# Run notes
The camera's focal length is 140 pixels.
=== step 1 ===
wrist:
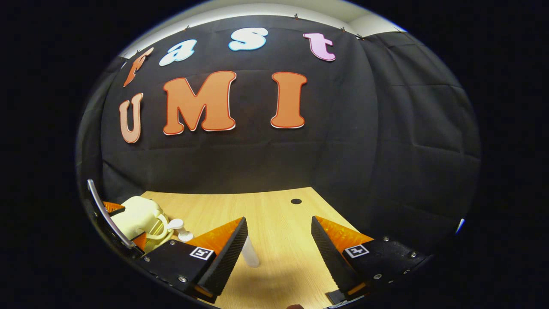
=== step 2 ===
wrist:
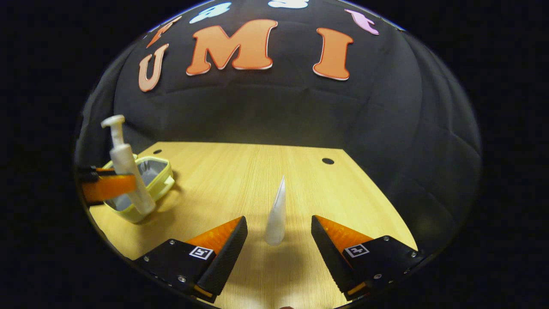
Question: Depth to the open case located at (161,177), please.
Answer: about 280 millimetres

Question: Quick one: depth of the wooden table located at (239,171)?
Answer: about 437 millimetres

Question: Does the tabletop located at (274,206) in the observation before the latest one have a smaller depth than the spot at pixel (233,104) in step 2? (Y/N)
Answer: N

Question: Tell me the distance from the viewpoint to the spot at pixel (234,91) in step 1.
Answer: about 483 millimetres

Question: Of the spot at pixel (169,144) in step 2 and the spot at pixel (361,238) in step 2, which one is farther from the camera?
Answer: the spot at pixel (169,144) in step 2

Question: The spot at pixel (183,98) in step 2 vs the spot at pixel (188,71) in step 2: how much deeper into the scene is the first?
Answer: about 83 millimetres

